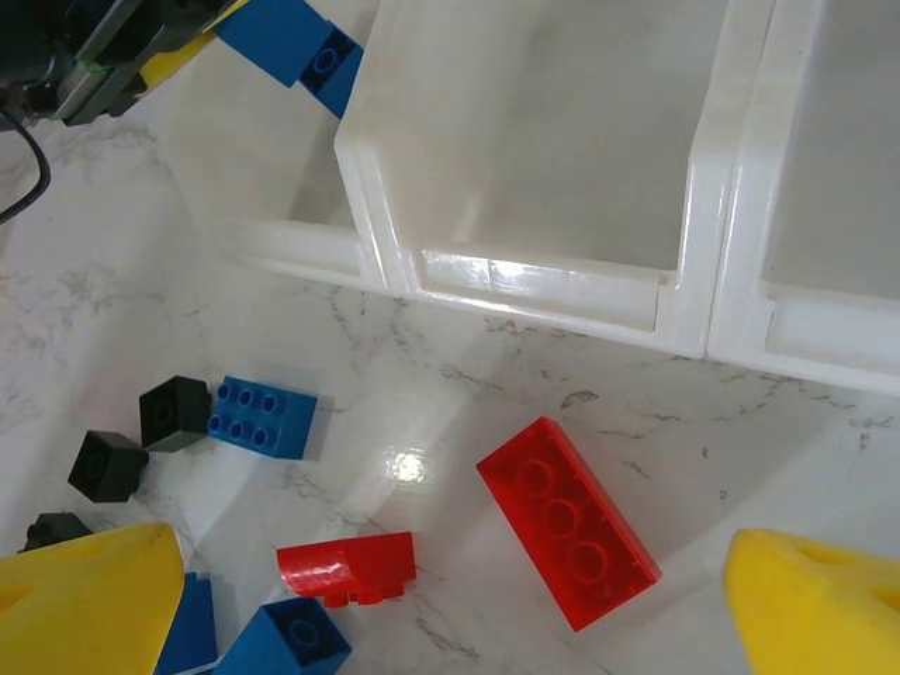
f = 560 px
Question: If the image were flipped left-to-right, on which side of the marble would the blue block seen at (260, 418) be, right or left?
Answer: Left.

Question: Always grabbing the leftmost remaining item in view, which of the blue block seen at (260, 418) or the marble gets picked second?
Answer: The blue block.

Question: With a dark bar growing down from the image's top, would the blue block seen at (260, 418) stay uncovered longer than the blue brick seen at (189, 647)?
Answer: No.

Question: Would a camera move just long enough to touch the blue brick seen at (189, 647) be too short to touch the marble?
Answer: Yes.

Question: With a dark bar growing down from the image's top, would the blue brick seen at (189, 647) stay uncovered longer than the blue block seen at (260, 418)?
Answer: Yes.

